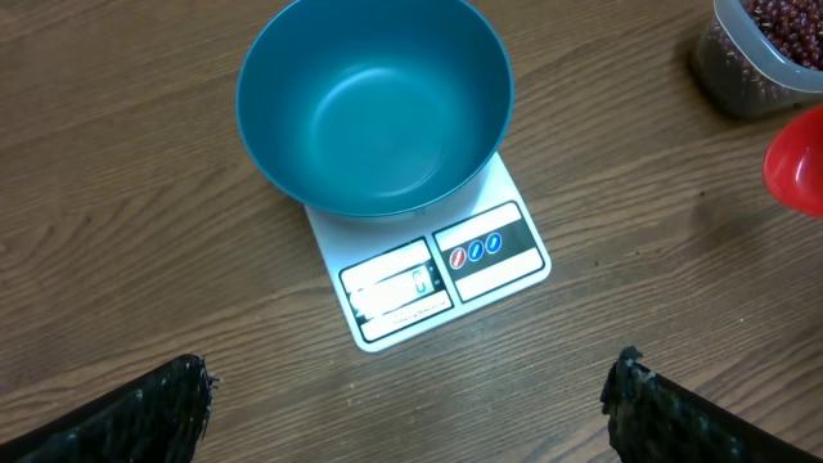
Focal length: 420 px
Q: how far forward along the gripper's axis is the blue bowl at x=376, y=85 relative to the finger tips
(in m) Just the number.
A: 0.263
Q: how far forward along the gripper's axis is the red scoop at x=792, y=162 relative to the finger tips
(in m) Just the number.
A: 0.159
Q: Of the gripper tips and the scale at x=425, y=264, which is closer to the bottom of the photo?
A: The gripper tips.
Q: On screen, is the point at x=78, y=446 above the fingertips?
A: No.
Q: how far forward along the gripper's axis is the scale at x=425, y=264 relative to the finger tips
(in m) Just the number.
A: 0.189
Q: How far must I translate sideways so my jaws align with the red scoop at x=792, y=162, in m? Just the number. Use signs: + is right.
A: 0.217
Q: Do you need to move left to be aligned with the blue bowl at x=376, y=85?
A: Yes.
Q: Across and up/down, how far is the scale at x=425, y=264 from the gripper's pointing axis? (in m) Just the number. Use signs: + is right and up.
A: (0.009, -0.080)
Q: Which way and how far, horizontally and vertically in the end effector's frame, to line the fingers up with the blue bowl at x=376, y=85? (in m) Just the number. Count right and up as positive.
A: (-0.028, 0.033)
